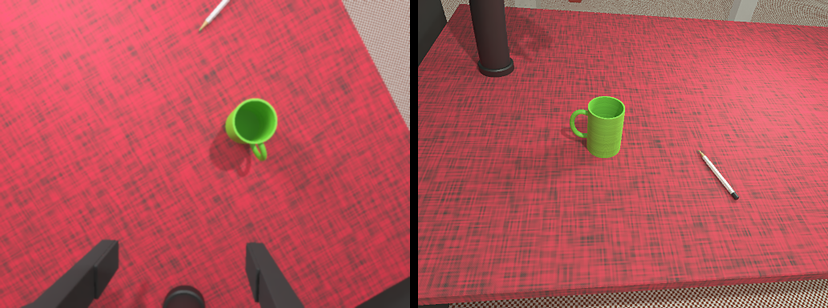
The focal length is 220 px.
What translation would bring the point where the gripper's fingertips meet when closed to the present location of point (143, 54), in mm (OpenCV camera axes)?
(-115, -250, 343)

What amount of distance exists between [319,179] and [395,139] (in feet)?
0.591

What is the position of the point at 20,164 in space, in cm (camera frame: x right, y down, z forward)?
(-38.1, 2.1, 46.0)

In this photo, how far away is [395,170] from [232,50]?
0.428 meters

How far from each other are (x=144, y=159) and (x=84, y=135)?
13.3cm

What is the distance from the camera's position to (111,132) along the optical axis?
0.459 meters

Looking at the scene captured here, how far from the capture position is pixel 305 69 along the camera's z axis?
18.05 inches

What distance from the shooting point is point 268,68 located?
1.500ft

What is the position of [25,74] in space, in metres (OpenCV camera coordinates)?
(-0.362, -0.160, 0.451)

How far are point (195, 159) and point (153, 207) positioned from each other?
13.4 cm

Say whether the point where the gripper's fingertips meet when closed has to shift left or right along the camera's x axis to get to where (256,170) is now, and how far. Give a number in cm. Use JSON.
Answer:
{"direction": "right", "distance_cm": 12.0}

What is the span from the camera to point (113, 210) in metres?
0.467

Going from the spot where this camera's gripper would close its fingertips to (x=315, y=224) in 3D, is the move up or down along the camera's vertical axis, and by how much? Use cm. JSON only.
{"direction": "down", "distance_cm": 10.2}

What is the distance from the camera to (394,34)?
49.67 inches

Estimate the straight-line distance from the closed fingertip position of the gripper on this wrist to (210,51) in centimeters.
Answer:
43.1

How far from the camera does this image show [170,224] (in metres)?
0.471

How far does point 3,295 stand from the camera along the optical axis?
1.552ft

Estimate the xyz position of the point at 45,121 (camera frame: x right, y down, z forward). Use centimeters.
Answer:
(-32.7, -6.6, 45.6)

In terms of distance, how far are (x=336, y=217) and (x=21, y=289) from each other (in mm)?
687

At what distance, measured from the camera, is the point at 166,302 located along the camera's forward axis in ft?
1.504

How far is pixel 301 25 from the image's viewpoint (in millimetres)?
454
